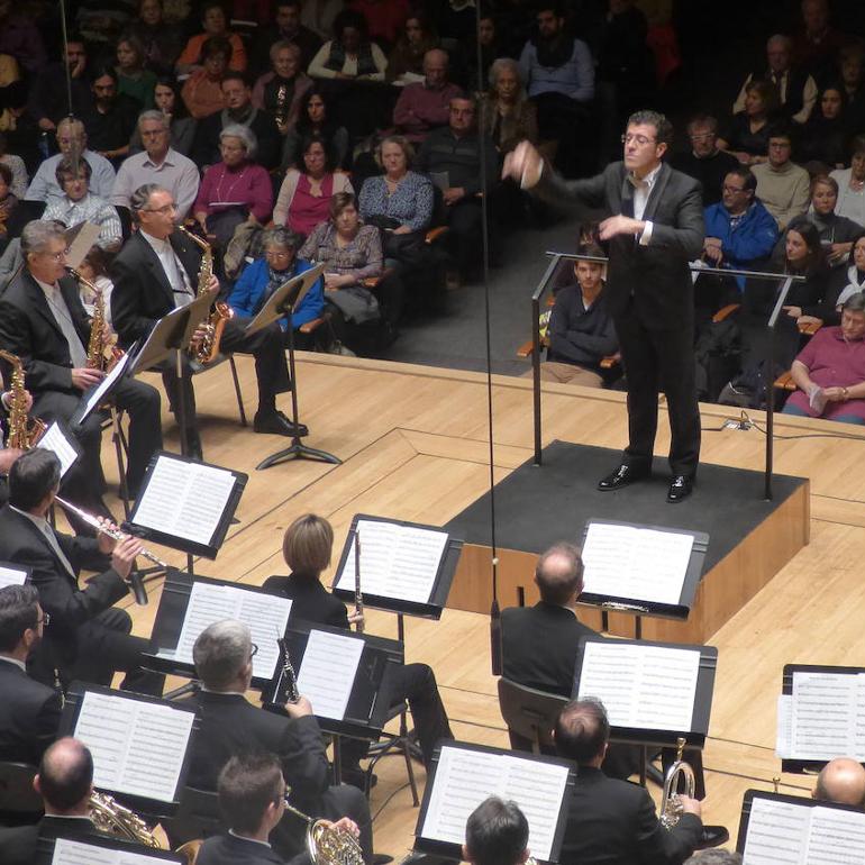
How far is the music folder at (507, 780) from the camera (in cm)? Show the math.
Edges: (423, 793), (565, 818)
True size: about 34.0 cm
Size in the image = sqrt((565 - 423)^2 + (818 - 793)^2) = 144 px
Focal length: about 3830 px
Depth = focal length * true size / size in the image = 3830 * 34.0 / 144 = 904.3 cm
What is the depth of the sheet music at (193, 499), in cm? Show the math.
Edges: (141, 488), (233, 519)
True size: about 29.6 cm
Size in the image = sqrt((233 - 141)^2 + (519 - 488)^2) = 97 px
Depth = focal length * true size / size in the image = 3830 * 29.6 / 97 = 1168.7 cm
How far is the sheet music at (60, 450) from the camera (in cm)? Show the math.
Edges: (44, 427), (76, 463)
True size: about 15.6 cm
Size in the image = sqrt((76 - 44)^2 + (463 - 427)^2) = 48 px
Depth = focal length * true size / size in the image = 3830 * 15.6 / 48 = 1244.8 cm
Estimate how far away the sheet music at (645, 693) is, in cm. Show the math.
Edges: (577, 686), (697, 686)
True size: about 31.1 cm
Size in the image = 697 - 577 = 120 px
Depth = focal length * true size / size in the image = 3830 * 31.1 / 120 = 992.6 cm
